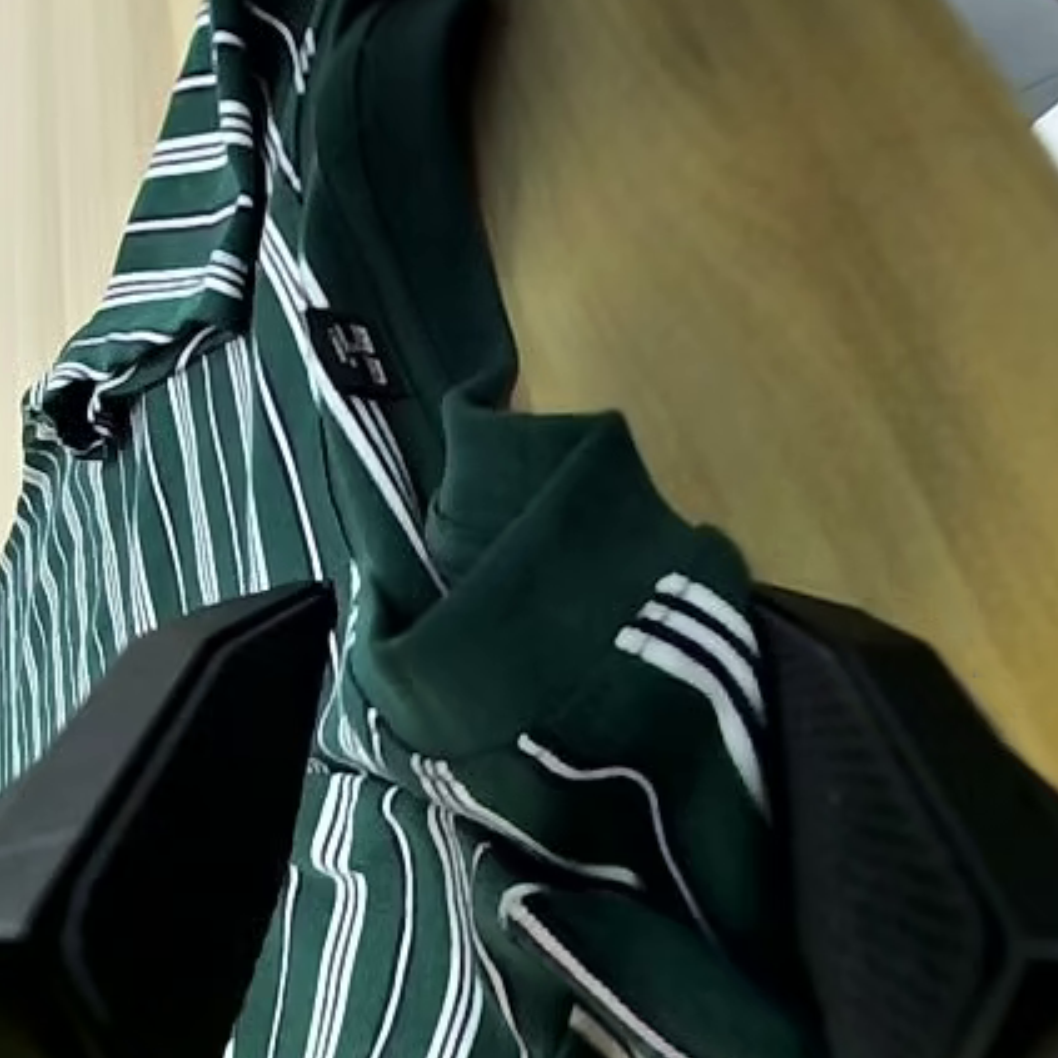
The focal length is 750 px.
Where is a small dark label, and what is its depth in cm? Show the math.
Position in the image: (346, 341)
Opposite edges: (327, 310), (373, 398)
Size in the image = √((373 − 327)² + (398 − 310)²) = 99 px
Actual size ≈ 1.9 cm
Distance from the camera = focal length × actual size / size in the image = 750 × 1.9 / 99 = 14.4 cm
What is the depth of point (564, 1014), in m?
0.099
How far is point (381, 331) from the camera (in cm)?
14.3
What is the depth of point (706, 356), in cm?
11.9
